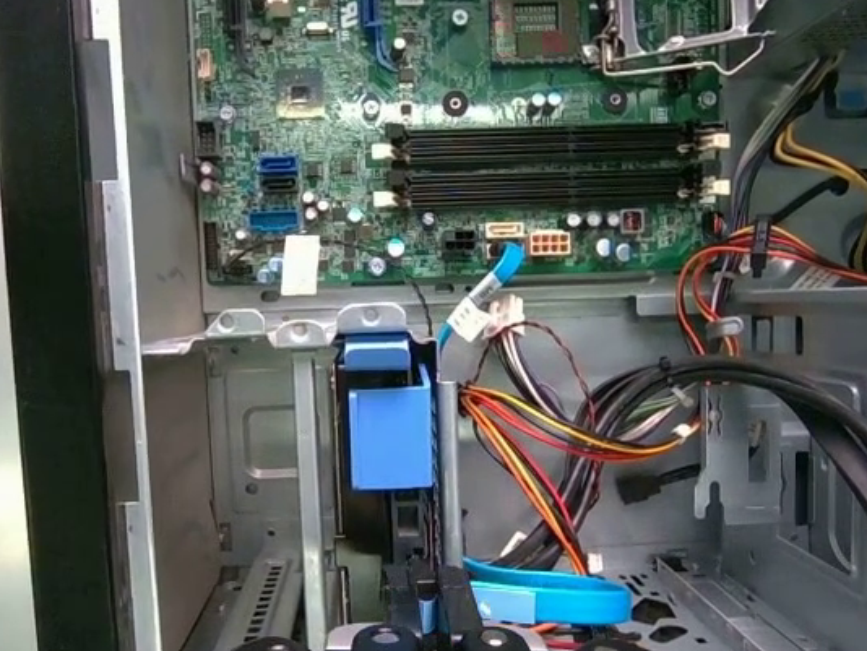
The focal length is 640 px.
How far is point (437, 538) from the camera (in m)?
0.175
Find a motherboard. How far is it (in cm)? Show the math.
Pixel: (406, 106)
Edge pixels: (195, 116), (720, 116)
Size in pixels = 720 - 195 = 525 px
Actual size ≈ 24.2 cm
Distance = focal length × actual size / size in pixels = 640 × 24.2 / 525 = 29.5 cm
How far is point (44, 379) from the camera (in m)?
0.145
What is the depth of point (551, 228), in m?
0.298
